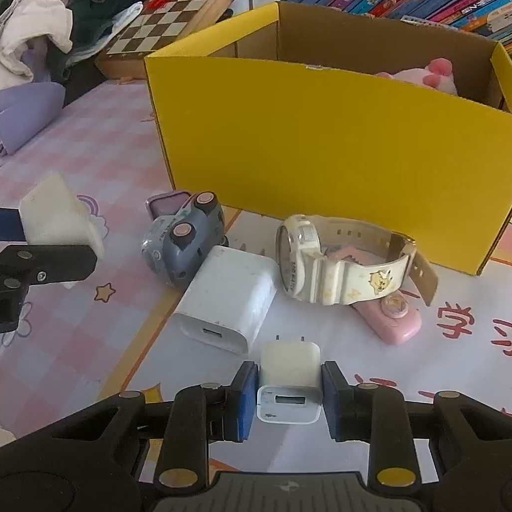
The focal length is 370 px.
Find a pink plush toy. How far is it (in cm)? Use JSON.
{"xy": [438, 75], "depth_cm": 27.6}
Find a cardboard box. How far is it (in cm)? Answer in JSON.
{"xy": [429, 165], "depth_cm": 18.5}
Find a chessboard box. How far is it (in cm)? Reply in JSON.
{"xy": [148, 33], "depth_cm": 43.4}
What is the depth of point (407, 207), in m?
0.213
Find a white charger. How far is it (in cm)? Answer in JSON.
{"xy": [289, 394], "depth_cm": 13.6}
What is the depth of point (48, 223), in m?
0.149
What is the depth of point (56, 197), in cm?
15.9
